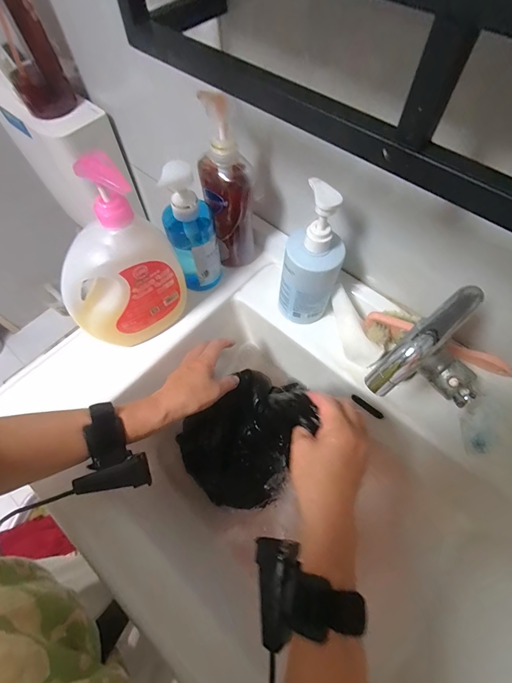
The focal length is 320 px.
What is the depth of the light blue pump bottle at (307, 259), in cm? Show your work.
Opposite edges: (333, 187), (293, 322)
Real size ≈ 18.0 cm
Size in the image = √((333 − 293)² + (322 − 187)²) = 141 px
Distance from the camera = focal length × real size ÷ size in the image = 320 × 18.0 ÷ 141 = 40.9 cm
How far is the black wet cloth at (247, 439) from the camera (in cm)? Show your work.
Opposite edges: (197, 484), (306, 387)
Real size ≈ 22.6 cm
Size in the image = √((306 − 197)² + (484 − 387)²) = 146 px
Distance from the camera = focal length × real size ÷ size in the image = 320 × 22.6 ÷ 146 = 49.5 cm
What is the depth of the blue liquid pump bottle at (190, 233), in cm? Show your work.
Opposite edges: (167, 162), (210, 289)
Real size ≈ 18.5 cm
Size in the image = √((210 − 167)² + (289 − 162)²) = 134 px
Distance from the camera = focal length × real size ÷ size in the image = 320 × 18.5 ÷ 134 = 44.2 cm
